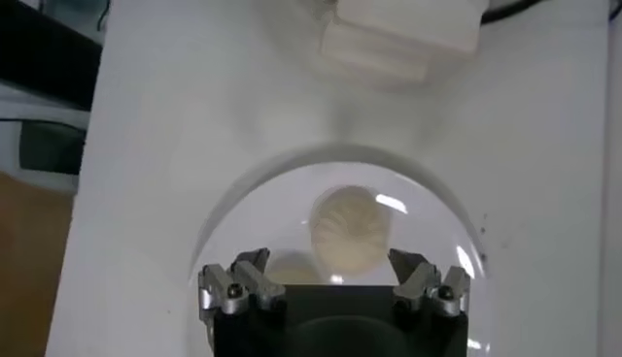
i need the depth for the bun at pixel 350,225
about 33.7 cm
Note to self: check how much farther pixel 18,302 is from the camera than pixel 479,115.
about 50.4 cm
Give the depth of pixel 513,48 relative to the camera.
about 37.9 cm
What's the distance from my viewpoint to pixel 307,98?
about 35.7 cm
